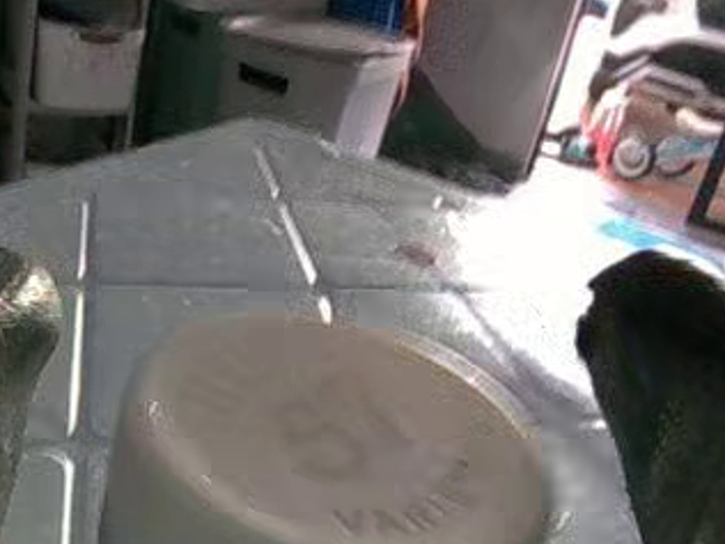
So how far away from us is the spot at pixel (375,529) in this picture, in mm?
70 mm
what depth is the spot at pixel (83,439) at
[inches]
11.4 in
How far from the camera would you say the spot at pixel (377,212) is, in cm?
55.2 cm
